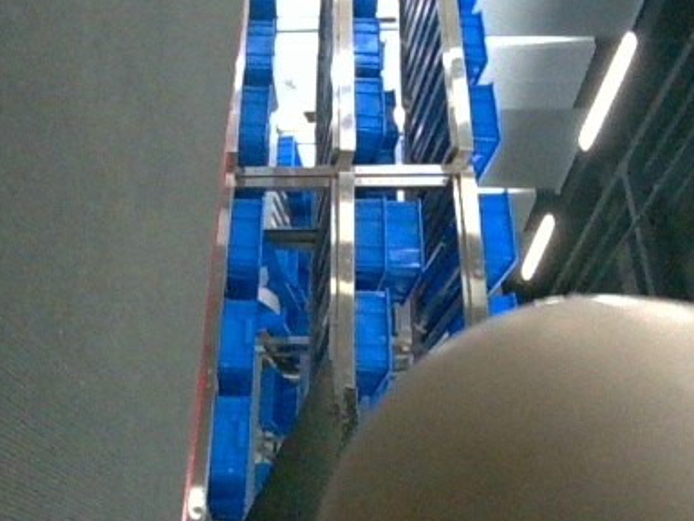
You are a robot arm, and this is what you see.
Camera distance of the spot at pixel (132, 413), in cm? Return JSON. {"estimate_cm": 52.1}
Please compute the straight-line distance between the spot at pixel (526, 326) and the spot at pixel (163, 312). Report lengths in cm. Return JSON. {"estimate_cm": 54.3}
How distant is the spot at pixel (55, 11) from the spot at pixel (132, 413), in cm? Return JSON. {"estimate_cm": 28.5}
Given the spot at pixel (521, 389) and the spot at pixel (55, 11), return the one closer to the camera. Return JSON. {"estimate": "spot at pixel (521, 389)"}
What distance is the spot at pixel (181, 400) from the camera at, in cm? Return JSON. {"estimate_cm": 66.3}
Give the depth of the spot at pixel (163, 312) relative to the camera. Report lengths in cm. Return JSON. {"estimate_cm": 60.0}
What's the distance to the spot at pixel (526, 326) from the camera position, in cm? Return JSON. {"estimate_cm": 8.6}
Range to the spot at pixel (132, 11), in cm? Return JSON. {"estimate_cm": 49.7}
